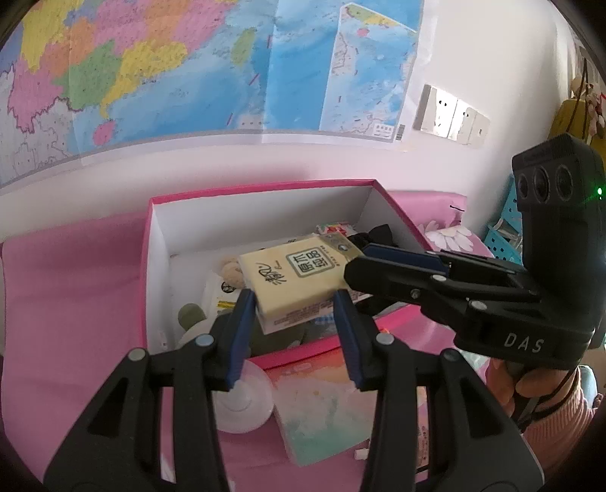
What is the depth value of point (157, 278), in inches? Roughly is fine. Roughly 8 in from the viewpoint.
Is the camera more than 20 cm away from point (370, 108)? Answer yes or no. yes
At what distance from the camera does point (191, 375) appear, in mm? Somewhere near 58 mm.
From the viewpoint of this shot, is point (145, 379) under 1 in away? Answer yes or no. no
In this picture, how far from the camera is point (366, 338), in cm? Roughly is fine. That's 8 cm.
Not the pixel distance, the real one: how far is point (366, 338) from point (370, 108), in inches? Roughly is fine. Approximately 12 in.
